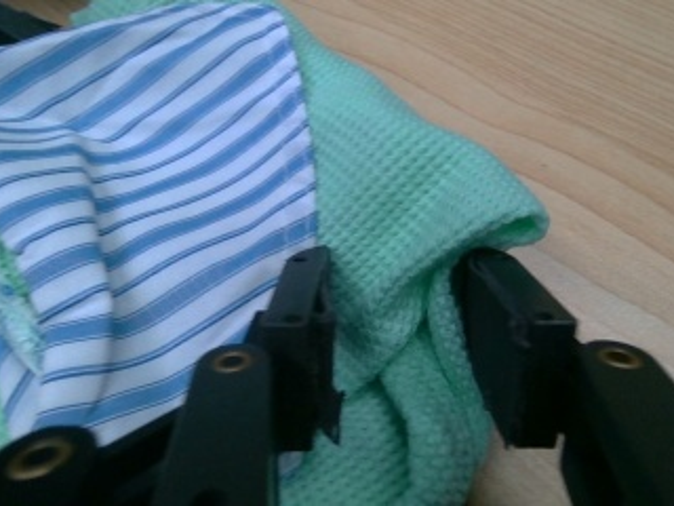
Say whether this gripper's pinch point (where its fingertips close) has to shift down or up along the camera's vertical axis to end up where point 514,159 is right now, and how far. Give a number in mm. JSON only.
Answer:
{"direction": "up", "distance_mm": 34}

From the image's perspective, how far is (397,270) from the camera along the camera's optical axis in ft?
0.288

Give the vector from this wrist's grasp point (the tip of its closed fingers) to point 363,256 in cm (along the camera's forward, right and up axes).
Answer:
(-1.9, -0.8, 0.6)

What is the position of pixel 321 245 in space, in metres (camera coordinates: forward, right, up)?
(0.098, -0.003, 0.002)

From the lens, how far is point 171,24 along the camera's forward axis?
135 millimetres

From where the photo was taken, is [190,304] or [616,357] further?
[190,304]

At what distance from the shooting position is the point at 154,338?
0.315ft

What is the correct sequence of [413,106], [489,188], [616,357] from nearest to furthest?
[616,357], [489,188], [413,106]

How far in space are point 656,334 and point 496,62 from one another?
9.8 centimetres

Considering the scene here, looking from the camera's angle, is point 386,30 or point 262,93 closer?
point 262,93

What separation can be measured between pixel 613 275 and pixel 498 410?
63mm

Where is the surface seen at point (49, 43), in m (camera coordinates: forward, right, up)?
(0.133, -0.081, 0.060)

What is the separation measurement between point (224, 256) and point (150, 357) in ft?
0.085

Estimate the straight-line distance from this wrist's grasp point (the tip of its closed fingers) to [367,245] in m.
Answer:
0.022

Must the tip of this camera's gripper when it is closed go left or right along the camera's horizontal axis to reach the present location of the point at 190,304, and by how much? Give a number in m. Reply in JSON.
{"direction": "left", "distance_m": 0.045}

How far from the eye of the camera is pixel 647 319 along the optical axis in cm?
10.7

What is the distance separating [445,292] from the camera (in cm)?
8.8

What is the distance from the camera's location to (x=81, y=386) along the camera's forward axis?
0.288ft

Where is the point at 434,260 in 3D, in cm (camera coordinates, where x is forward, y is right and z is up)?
(8.6, 1.9, -0.1)

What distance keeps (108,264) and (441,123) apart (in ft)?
0.330

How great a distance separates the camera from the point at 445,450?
0.258ft

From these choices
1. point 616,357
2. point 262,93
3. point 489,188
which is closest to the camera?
point 616,357

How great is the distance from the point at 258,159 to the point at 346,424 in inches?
2.55

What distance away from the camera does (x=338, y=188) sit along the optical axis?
0.100 meters

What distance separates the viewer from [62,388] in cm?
8.7

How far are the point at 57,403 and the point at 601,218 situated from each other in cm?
13.3

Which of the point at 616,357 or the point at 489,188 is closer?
the point at 616,357
